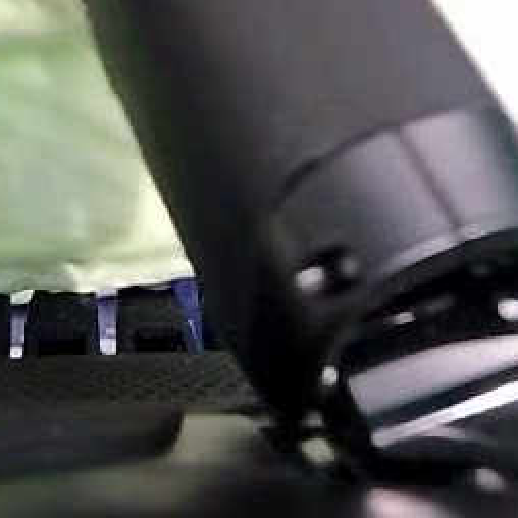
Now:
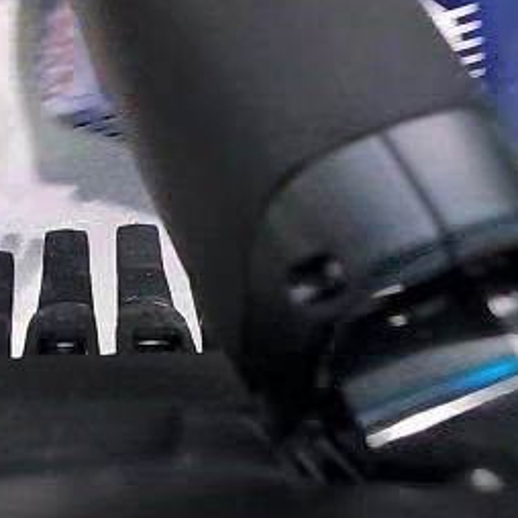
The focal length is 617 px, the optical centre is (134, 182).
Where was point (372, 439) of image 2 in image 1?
on the gripper
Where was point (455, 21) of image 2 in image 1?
hidden
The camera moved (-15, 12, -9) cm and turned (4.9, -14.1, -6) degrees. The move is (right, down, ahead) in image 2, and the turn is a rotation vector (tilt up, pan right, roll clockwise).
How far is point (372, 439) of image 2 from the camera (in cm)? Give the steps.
Match in image 1: it moves with the camera, so can't triangulate
Depth by eye ≈ 5.6 cm
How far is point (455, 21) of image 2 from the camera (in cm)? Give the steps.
Match in image 1: hidden, so can't triangulate
Depth by eye ≈ 57.0 cm
